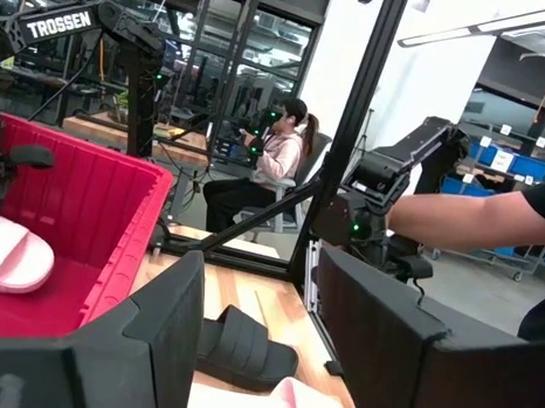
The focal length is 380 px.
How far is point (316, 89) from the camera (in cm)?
491.2
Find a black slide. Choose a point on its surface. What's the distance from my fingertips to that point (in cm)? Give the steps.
Where the fingertips would meet: pixel (266, 267), depth ≈ 11.0 cm
Black slide: pixel (242, 359), depth ≈ 48.5 cm
Ahead = object depth - fingertip depth = 48.5 - 11.0 = 37.5 cm
Right of the fingertips ≈ 0.5 cm
Down from the fingertips ≈ 18.4 cm
Distance = sqrt(ahead^2 + right^2 + down^2) = sqrt(37.5^2 + 0.5^2 + 18.4^2) = 41.8 cm
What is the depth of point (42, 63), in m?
4.278
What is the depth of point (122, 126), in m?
2.292
